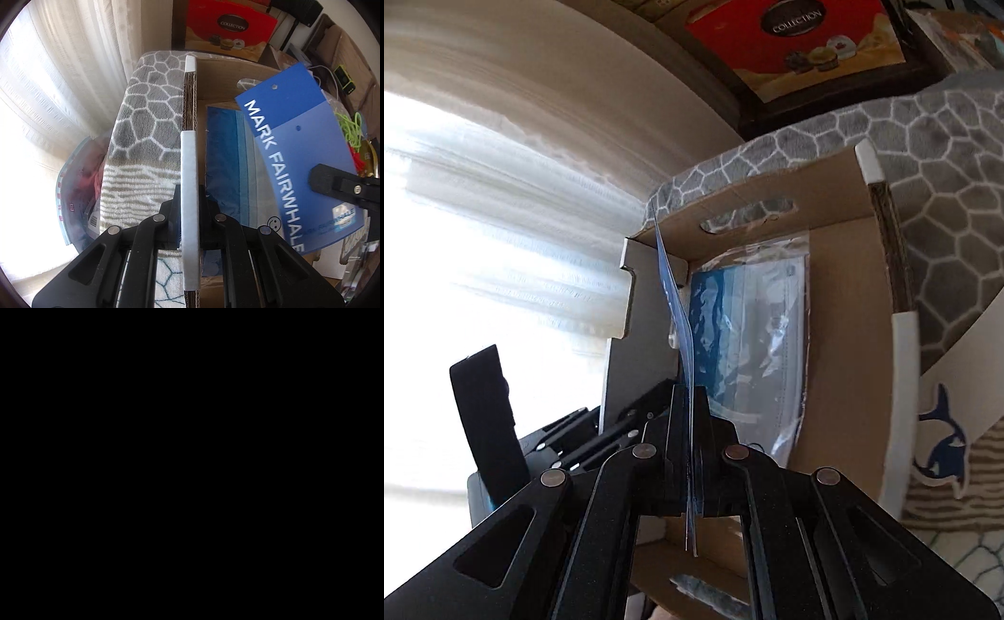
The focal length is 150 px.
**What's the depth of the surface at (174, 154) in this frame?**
5.7 in

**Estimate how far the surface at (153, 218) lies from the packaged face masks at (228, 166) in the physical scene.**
3.4 in

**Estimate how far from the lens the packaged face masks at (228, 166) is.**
5.3 in

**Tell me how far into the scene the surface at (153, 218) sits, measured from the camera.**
2.9 in

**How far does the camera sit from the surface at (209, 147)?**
5.5 in

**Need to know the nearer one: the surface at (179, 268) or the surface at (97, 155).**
the surface at (179, 268)

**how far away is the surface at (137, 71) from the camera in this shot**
7.1 in

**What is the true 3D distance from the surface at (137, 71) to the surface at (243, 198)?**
8.4 in

